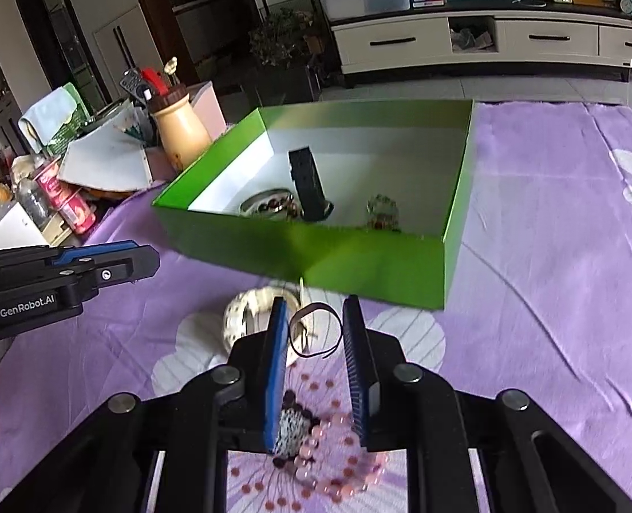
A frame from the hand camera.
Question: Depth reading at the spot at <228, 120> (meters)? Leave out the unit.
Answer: 1.95

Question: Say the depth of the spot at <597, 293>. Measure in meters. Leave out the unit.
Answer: 0.20

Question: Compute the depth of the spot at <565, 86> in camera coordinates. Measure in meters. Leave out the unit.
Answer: 1.29

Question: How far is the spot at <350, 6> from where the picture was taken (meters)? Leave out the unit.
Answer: 1.45

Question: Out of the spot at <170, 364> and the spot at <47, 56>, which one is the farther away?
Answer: spot at <47, 56>

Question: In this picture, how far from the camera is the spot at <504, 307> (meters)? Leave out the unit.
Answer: 0.23

